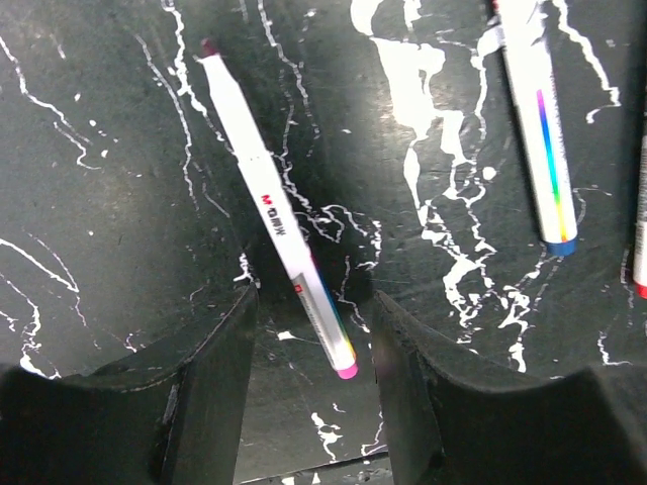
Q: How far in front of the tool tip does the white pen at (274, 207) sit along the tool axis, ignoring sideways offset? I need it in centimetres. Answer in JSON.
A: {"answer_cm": 0.7}
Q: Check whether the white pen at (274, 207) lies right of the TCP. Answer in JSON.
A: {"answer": false}
